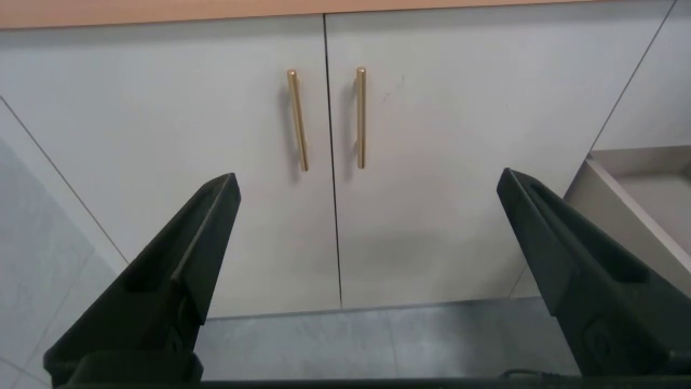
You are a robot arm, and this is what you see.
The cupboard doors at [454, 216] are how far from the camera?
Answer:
603 millimeters.
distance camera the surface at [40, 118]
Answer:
429 millimeters.
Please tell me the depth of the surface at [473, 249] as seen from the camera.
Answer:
673 millimeters.
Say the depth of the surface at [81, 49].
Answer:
375 millimeters.
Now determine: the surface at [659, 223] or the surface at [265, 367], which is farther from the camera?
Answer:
The surface at [265, 367].
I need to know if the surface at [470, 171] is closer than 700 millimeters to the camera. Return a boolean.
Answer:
True
